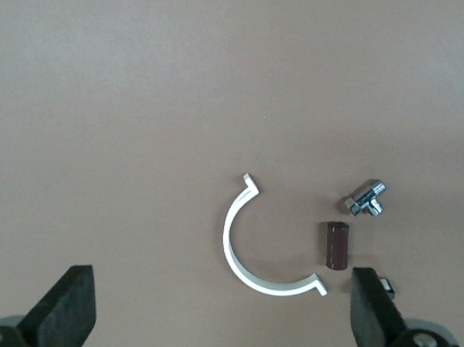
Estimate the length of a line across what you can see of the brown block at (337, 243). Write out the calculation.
Physical span ≈ 6.7 cm
Edges: (337, 222), (337, 270)
Apparent span = 270 - 222 = 48 px
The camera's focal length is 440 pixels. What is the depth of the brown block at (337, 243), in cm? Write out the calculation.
Distance = focal length · physical span / apparent span = 440 · 6.7 / 48 = 61.4 cm
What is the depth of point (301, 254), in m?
0.624
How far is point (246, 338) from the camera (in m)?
0.636
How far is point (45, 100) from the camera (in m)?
0.603
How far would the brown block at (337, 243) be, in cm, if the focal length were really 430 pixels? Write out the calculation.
Distance = focal length · physical span / apparent span = 430 · 6.7 / 48 = 60.0 cm
